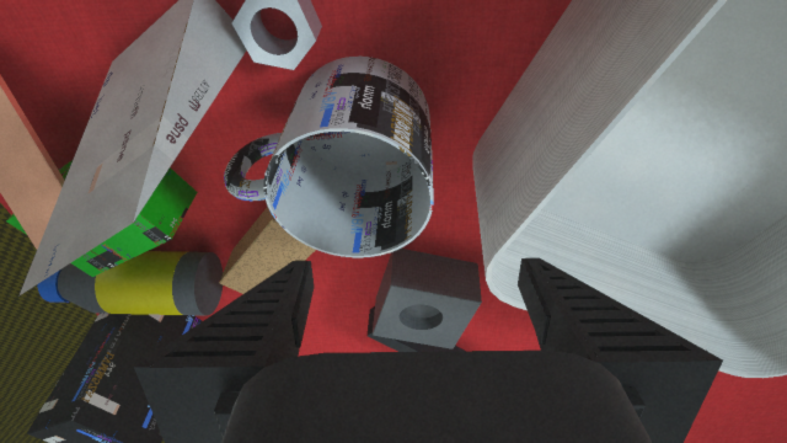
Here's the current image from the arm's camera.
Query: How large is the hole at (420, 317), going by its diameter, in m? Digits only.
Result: 0.030
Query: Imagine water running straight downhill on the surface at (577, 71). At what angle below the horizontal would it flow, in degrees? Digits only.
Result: 90
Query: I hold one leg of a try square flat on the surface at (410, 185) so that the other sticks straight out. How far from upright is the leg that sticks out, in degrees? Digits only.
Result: 89
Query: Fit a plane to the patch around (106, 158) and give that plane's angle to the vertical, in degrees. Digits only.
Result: 14
